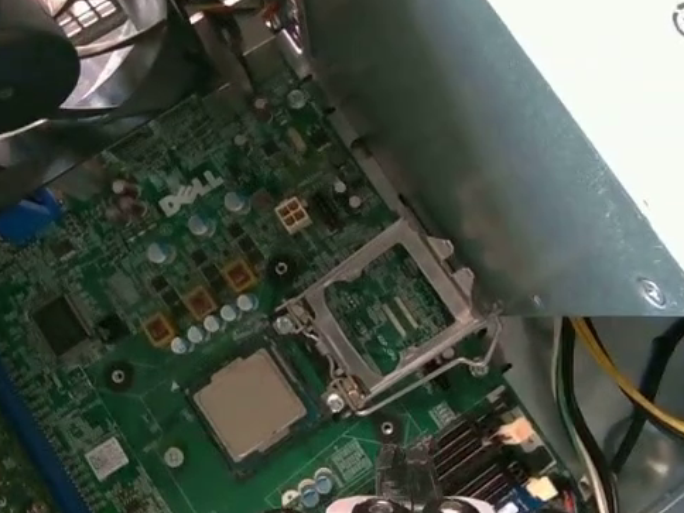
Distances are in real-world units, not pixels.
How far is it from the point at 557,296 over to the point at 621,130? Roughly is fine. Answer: 6 centimetres
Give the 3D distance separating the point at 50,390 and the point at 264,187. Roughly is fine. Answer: 11 centimetres
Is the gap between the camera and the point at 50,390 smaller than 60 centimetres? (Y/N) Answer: Y
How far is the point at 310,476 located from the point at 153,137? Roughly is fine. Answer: 15 centimetres
